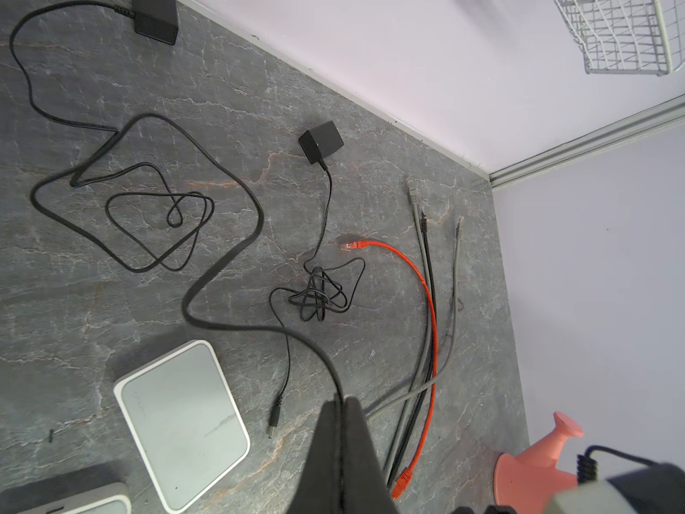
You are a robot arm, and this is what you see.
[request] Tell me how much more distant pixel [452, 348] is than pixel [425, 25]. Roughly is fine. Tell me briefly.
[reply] I'd say 121 millimetres.
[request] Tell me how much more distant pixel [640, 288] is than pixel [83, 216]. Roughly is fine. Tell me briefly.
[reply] I'd say 368 millimetres.
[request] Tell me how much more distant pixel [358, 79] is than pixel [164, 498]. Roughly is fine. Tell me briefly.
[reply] I'd say 245 millimetres.
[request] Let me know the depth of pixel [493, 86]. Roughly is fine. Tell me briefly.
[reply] Its depth is about 504 millimetres.
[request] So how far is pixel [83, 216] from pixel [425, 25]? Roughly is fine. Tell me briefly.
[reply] Just about 444 millimetres.
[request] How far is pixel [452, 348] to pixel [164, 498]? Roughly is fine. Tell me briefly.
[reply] Just about 439 millimetres.
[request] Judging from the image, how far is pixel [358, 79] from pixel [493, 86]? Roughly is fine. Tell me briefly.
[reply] ~240 millimetres
